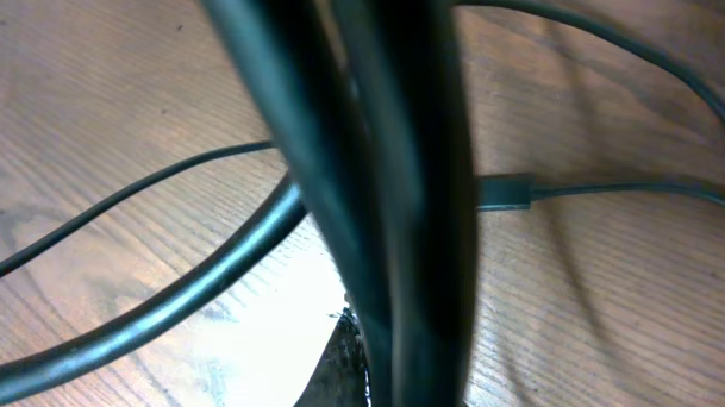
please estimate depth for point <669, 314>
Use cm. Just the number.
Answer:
16.4
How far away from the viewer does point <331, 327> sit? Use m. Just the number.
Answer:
0.210
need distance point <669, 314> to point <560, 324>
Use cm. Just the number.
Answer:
4.3
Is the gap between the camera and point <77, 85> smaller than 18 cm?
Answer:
No
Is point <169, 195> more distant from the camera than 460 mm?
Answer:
No
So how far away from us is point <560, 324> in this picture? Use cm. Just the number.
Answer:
17.6
